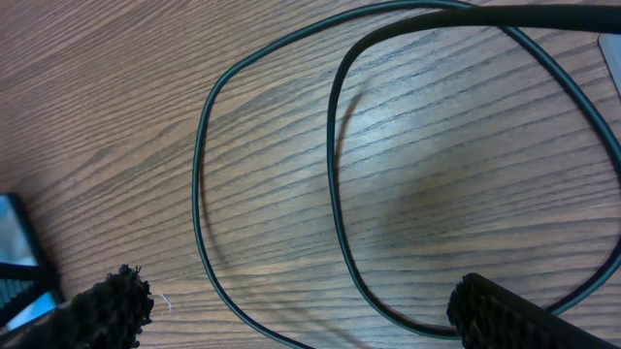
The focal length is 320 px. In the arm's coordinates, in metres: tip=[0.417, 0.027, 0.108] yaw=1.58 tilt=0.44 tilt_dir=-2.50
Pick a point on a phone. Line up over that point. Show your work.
Phone: pixel (20, 246)
Spot straight below the gripper: (355, 213)
Offset right in the image ≈ -0.309 m
Offset up in the image ≈ -0.050 m
Image right, in the arm's axes = (cos(yaw), sin(yaw)) = (cos(1.58), sin(1.58)) = (-0.009, 1.000)
Image up, in the arm's axes = (-sin(yaw), cos(yaw)) = (-1.000, -0.009)
Move = offset right × image right + offset up × image up = -0.309 × (-0.009, 1.000) + (-0.050) × (-1.000, -0.009) = (0.053, -0.309) m
New position = tip + move = (0.417, 0.027) + (0.053, -0.309) = (0.470, -0.282) m
Length of the move = √(0.053² + (-0.309)²) = 0.314 m
Already lined up (within 0.02 m)? 0.314 ≥ 0.02, so no
